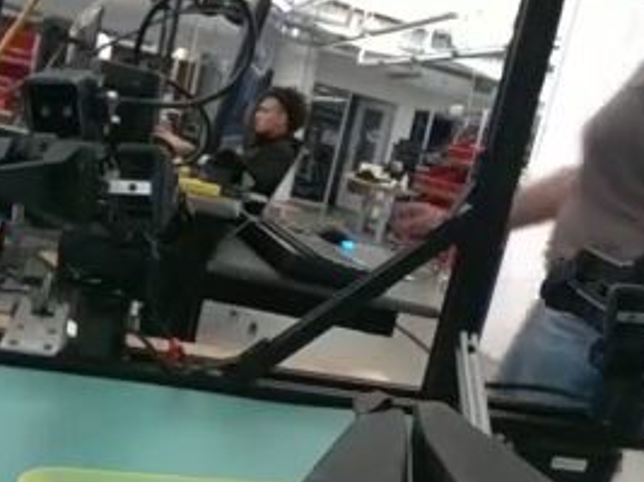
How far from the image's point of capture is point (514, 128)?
0.709m

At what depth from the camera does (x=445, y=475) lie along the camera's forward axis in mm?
81

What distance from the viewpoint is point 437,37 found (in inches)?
163.28

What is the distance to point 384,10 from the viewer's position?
426.1 centimetres

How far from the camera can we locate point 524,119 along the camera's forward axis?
70.7cm

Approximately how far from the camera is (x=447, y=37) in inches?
164.14

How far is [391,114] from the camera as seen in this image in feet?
13.738
